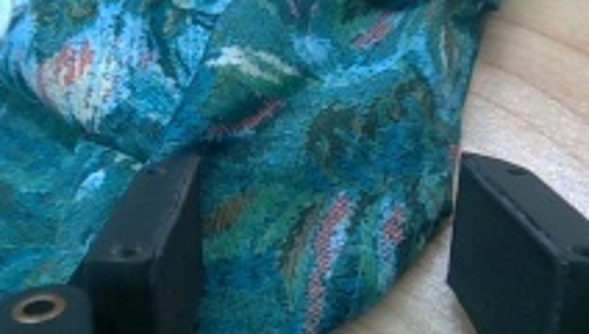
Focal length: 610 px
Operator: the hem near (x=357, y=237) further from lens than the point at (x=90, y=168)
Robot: No.
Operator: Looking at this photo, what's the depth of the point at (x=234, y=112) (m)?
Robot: 0.109 m.
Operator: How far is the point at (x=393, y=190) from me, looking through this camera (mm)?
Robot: 102 mm.
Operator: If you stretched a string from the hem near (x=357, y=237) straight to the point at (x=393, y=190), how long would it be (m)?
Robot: 0.010 m.
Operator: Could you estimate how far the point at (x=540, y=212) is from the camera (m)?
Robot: 0.077 m.
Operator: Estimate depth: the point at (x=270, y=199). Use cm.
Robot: 10.6 cm.
